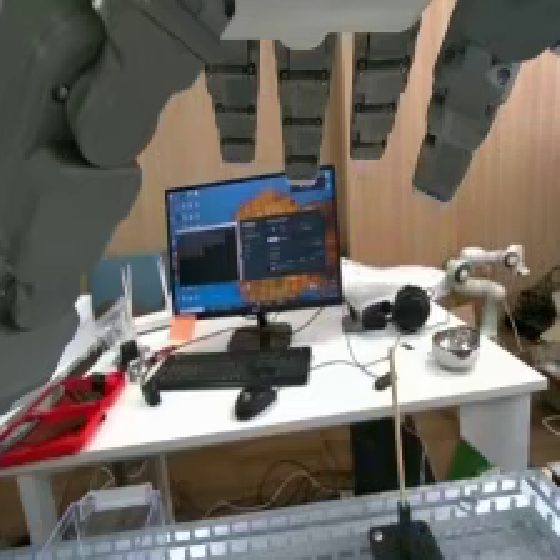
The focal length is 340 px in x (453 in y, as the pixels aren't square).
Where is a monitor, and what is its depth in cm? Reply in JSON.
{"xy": [266, 243], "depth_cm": 107.7}
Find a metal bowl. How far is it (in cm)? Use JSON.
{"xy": [458, 348], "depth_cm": 82.2}
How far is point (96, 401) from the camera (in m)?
0.889
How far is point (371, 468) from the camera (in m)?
1.096
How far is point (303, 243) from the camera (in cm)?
106.1
